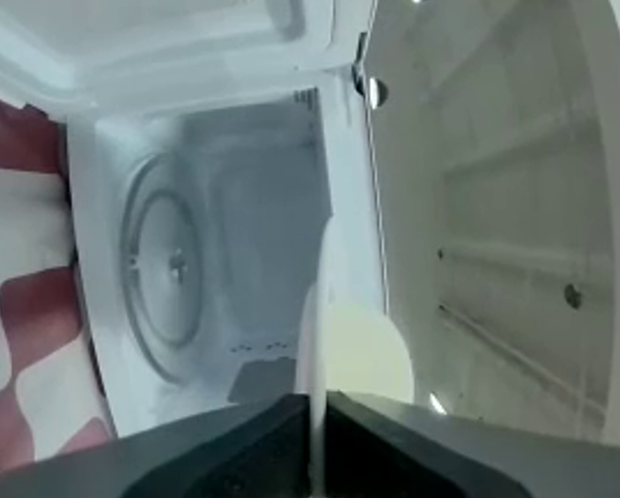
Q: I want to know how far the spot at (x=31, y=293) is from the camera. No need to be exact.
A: approximately 22 centimeters
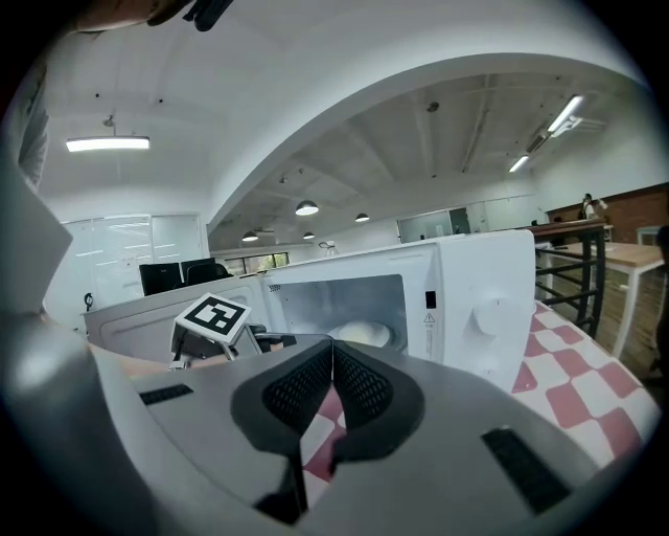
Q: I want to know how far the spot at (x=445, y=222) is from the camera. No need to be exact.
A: approximately 431 centimeters
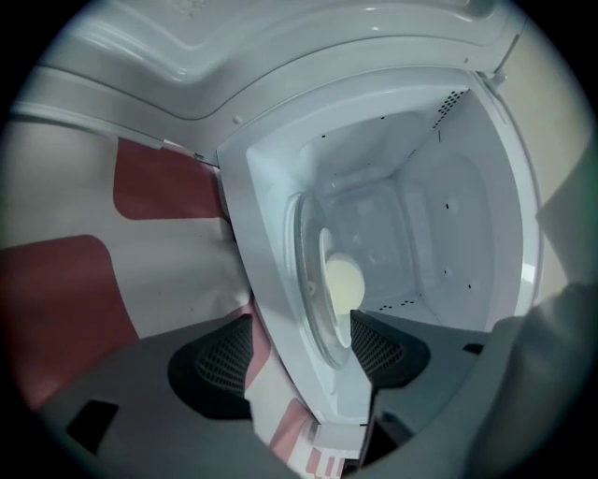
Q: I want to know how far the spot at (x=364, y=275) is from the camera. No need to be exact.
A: approximately 32 centimeters
